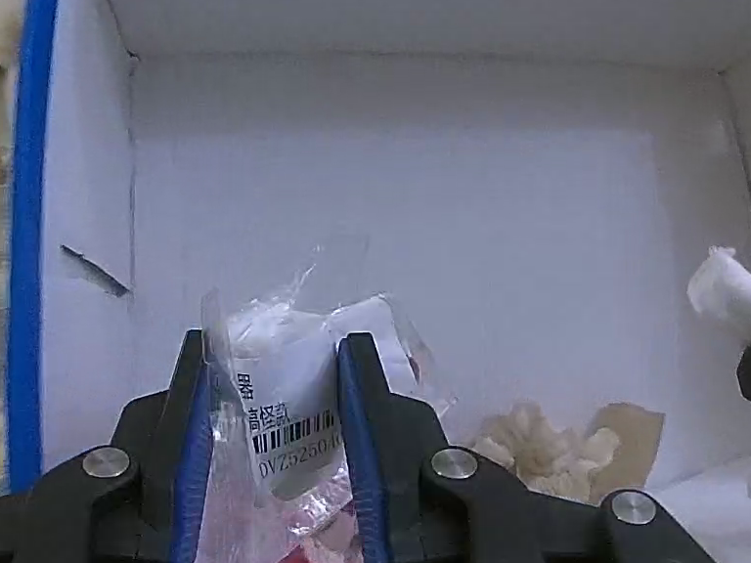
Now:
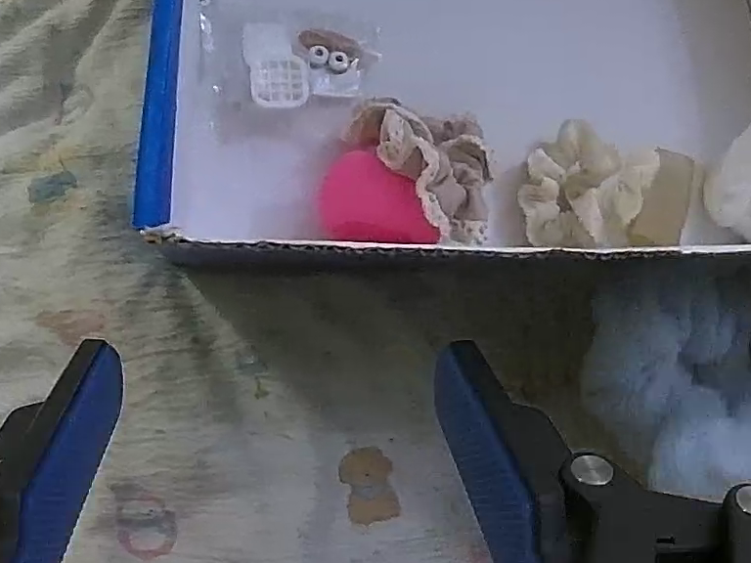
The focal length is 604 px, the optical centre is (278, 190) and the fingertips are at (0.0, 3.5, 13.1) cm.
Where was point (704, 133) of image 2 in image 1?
[685, 361]
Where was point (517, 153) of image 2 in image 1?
[470, 428]
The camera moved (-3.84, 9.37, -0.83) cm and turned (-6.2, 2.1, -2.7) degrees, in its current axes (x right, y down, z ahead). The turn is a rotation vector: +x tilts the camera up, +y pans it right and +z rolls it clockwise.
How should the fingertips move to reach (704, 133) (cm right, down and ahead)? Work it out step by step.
Same point in image 1: (685, 361)
Lens distortion: too large to triangulate
Estimated depth ≈ 25.7 cm
Right of the camera ≈ 22.3 cm
Down from the camera ≈ -3.0 cm
Offset = (right, down, depth) − fingertips = (22.3, -3.0, 25.7) − (0.0, 3.5, 13.1) = (22.3, -6.5, 12.6) cm
Would the fingertips close on that exact spot? no
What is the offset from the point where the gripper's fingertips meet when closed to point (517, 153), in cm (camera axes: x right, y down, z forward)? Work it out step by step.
Same point in image 1: (470, 428)
Lens distortion: too large to triangulate
Estimated depth ≈ 24.2 cm
Right of the camera ≈ 10.2 cm
Down from the camera ≈ -1.5 cm
Offset = (right, down, depth) − fingertips = (10.2, -1.5, 24.2) − (0.0, 3.5, 13.1) = (10.2, -5.0, 11.1) cm
Would the fingertips close on that exact spot? no
